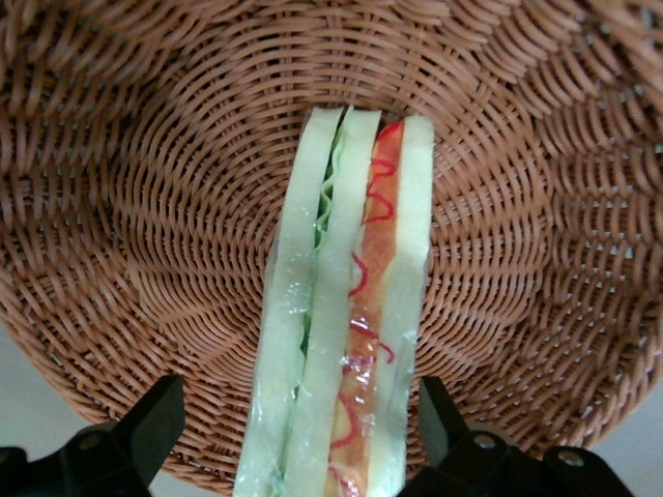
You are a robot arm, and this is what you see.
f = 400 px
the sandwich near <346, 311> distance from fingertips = 5.1 centimeters
